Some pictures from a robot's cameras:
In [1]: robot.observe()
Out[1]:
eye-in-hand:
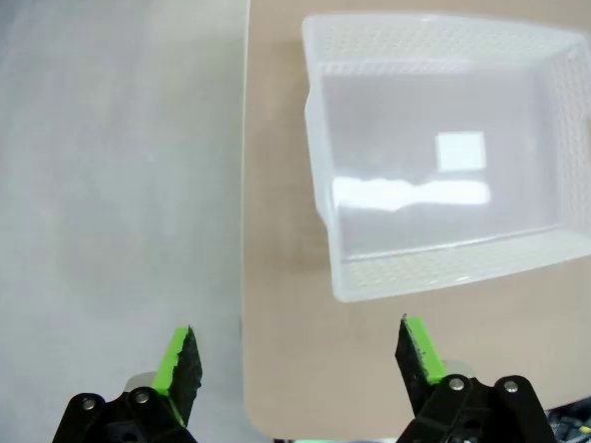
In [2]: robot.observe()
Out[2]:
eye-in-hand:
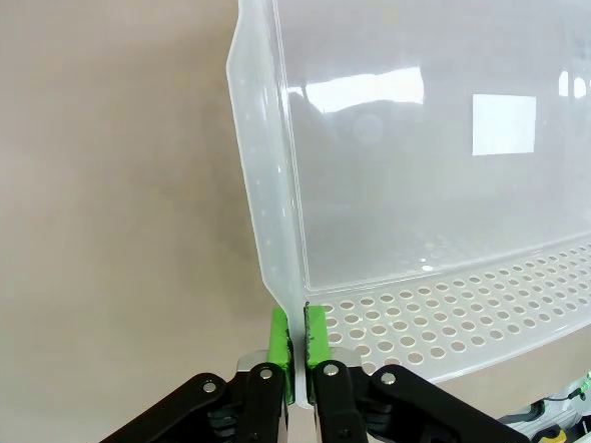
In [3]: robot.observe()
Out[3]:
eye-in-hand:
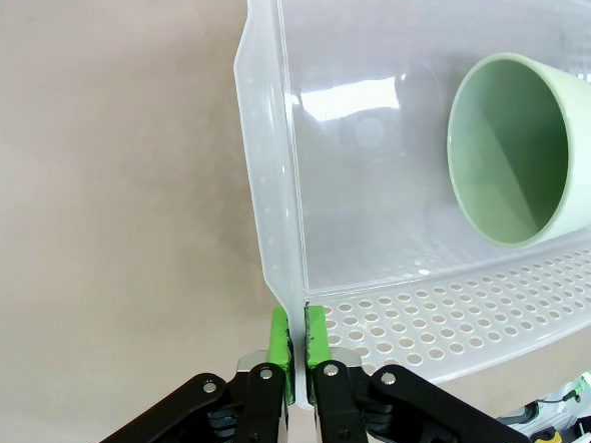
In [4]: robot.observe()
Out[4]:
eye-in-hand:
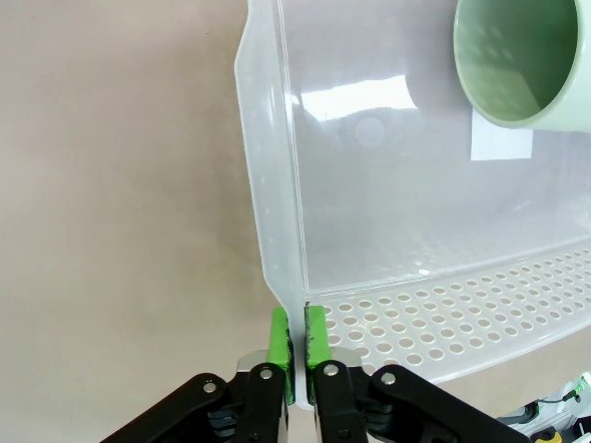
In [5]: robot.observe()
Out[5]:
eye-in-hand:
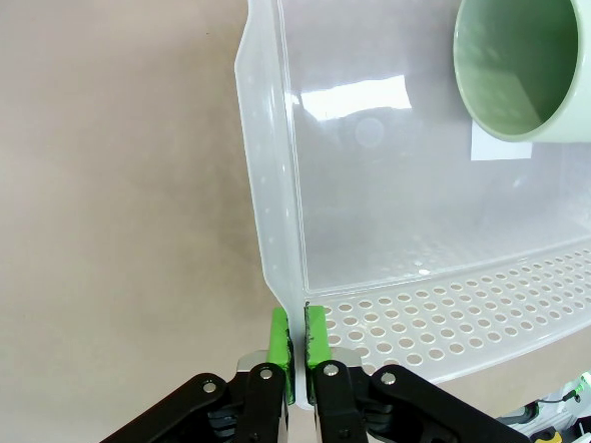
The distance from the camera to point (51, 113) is 15.4 cm.
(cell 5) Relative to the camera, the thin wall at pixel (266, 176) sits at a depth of 10.2 cm.
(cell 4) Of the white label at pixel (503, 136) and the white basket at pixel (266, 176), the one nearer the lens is the white basket.
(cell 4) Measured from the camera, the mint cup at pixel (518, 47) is 15.5 cm away.
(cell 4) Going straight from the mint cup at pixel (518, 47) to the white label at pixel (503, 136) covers 5.5 cm.
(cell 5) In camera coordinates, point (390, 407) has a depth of 9.2 cm.
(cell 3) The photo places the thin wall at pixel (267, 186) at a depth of 10.6 cm.
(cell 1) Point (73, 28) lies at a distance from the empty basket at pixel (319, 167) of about 138.6 cm.
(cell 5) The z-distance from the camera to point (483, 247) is 21.4 cm.
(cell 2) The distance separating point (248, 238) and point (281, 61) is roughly 9.1 cm.
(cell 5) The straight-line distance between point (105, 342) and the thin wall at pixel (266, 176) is 18.2 cm.
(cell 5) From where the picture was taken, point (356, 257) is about 20.4 cm away.
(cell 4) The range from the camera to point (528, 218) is 21.1 cm.
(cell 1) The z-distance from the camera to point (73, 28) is 107.1 cm.
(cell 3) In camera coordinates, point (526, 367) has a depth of 27.5 cm.
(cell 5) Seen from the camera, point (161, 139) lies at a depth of 16.8 cm.
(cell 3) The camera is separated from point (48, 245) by 18.0 cm.
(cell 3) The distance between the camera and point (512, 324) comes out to 16.7 cm.
